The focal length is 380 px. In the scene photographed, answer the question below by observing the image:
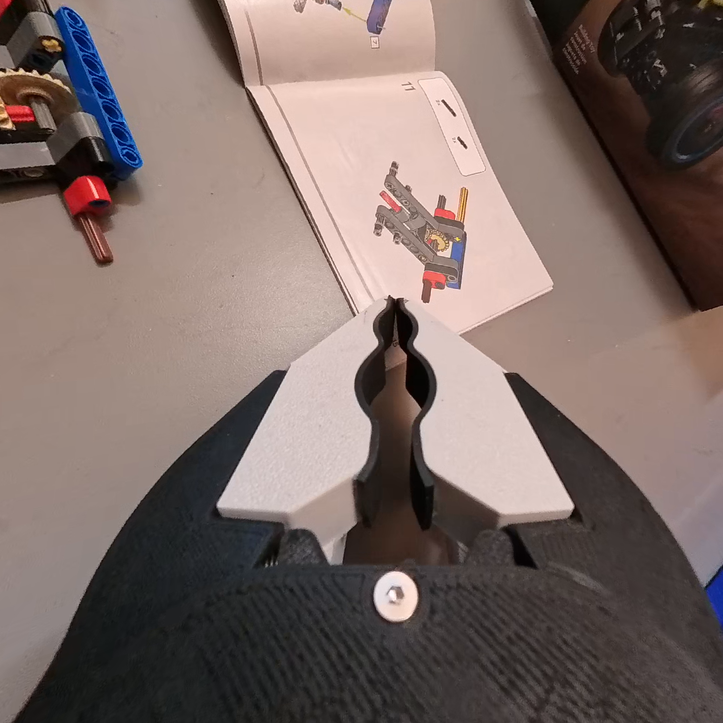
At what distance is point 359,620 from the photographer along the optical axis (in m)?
0.050

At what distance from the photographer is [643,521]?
6.1 centimetres

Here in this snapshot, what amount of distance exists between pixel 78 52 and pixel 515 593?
0.601 ft

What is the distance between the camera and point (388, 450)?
14.5 cm

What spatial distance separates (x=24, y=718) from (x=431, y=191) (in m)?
0.188

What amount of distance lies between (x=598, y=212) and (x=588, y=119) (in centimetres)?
7.1

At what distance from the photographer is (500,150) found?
19.2cm

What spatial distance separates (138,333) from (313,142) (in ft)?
0.346

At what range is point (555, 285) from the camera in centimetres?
18.3

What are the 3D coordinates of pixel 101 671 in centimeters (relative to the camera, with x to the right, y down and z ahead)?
(-2.9, 3.5, 4.9)

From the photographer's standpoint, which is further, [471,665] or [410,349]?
[410,349]

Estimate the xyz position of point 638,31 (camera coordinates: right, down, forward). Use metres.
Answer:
(0.149, -0.179, 0.175)

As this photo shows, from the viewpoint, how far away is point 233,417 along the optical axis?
0.085 meters

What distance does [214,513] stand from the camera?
0.068 metres

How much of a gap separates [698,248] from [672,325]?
0.148 feet

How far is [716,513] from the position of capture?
0.588 feet

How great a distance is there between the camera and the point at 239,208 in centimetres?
14.9

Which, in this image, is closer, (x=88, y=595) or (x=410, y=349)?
(x=88, y=595)

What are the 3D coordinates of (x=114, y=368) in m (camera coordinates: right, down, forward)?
(-0.077, 0.001, 0.128)

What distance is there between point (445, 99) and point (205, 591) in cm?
22.0

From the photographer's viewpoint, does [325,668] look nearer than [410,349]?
Yes
